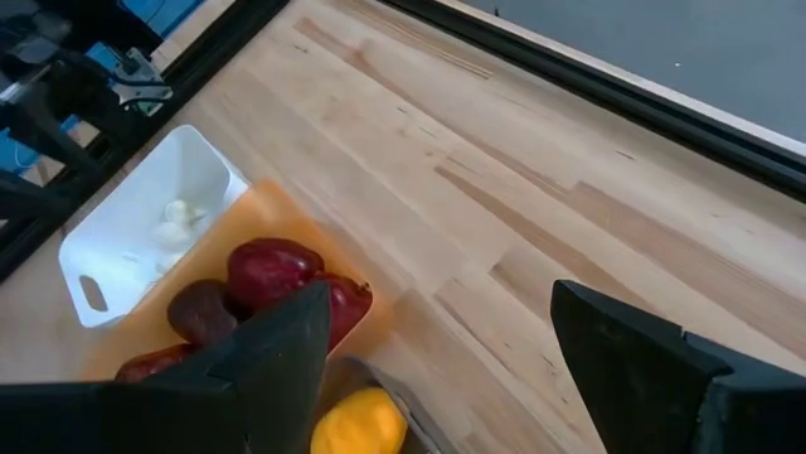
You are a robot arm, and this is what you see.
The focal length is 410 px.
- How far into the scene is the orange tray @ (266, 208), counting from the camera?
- 15.8 inches.
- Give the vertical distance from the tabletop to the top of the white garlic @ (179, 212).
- 1.2 inches.
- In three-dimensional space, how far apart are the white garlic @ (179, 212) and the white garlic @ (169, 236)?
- 1.5 inches.
